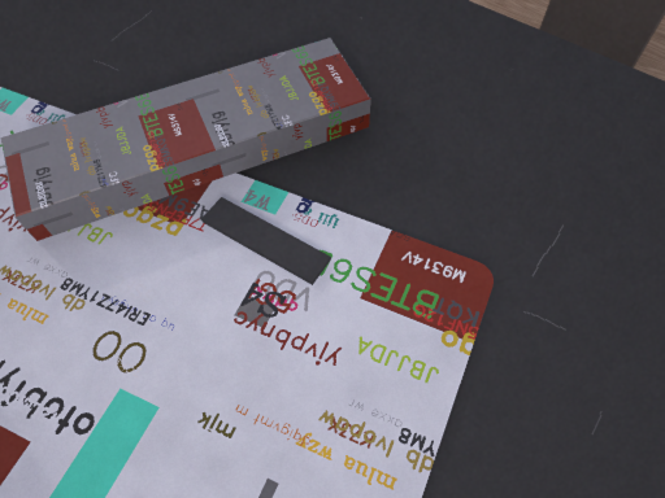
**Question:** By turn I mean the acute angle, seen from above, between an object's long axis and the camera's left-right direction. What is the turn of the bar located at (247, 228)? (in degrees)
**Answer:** 32°

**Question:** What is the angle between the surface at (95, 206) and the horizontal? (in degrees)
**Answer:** 90°

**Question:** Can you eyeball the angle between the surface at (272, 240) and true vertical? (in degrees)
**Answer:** 90°

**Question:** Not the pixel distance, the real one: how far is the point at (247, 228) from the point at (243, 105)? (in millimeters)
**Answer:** 74 millimetres

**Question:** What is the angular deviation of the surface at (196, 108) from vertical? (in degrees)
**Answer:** 90°

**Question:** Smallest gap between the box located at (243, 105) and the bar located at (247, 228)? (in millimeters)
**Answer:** 15 millimetres

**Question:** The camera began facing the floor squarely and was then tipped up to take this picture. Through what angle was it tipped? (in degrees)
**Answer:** 30°

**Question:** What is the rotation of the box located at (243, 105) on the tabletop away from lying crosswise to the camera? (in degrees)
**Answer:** 24°

